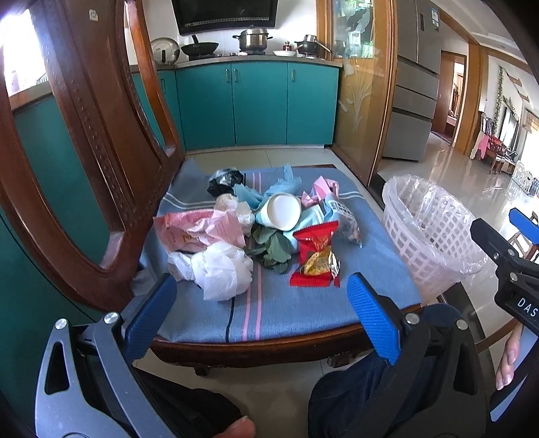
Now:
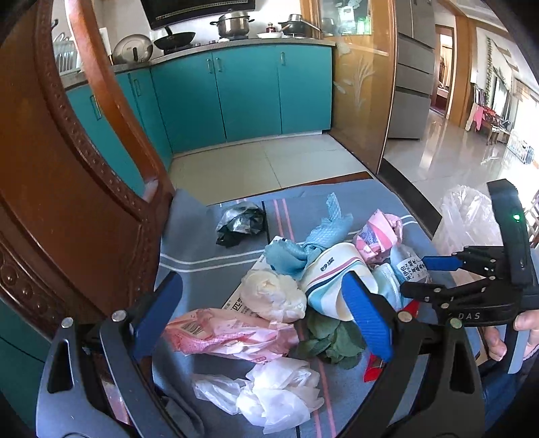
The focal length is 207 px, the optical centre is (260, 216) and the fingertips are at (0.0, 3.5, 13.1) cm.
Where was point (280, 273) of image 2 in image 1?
[240, 200]
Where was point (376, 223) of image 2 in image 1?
[317, 183]
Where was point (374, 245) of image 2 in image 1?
[314, 196]
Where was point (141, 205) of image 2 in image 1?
[164, 156]
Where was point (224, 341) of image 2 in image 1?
[194, 220]
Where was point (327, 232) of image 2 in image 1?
[281, 187]
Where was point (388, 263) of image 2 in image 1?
[318, 205]
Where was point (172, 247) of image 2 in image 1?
[177, 191]
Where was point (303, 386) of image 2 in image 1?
[238, 261]
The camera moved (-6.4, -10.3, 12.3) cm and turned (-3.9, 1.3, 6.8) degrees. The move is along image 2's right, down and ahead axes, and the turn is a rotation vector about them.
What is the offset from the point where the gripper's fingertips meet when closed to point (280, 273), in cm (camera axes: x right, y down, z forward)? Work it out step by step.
Same point in image 1: (240, 200)
Lens distortion: small
Without the rotation = (240, 200) rotated by (3.9, -1.3, -6.8) degrees = (232, 188)
Disparity in y = 188 - 273 = -85 px
Pixels from centre = 188 - 216 = -28 px
Depth = (focal length * move down - pixels from centre * move ahead) / disparity = (207 * (-10.3) - (-28) * 12.3) / (-85) = (-2132.1 - (-344.4)) / (-85) = -1787.7 / (-85) = 21.0 cm
Right of the camera = (x - centre x) * depth / focal length = (280 - 260) * 21.0 / 207 = 2.0 cm
Down from the camera = (y - centre y) * depth / focal length = (273 - 216) * 21.0 / 207 = 5.8 cm
Offset = (right, down, depth) - fingertips = (2.0, 5.8, 21.0) - (0.0, 3.5, 13.1) = (2.0, 2.3, 7.9) cm
Between the fingers? no
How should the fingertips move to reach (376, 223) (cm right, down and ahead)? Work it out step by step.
Same point in image 1: (317, 183)
Lens distortion: too large to triangulate
Depth ~ 22.8 cm
Right of the camera ~ 14.3 cm
Down from the camera ~ 0.9 cm
Offset = (right, down, depth) - fingertips = (14.3, 0.9, 22.8) - (0.0, 3.5, 13.1) = (14.3, -2.6, 9.7) cm
Between the fingers? no
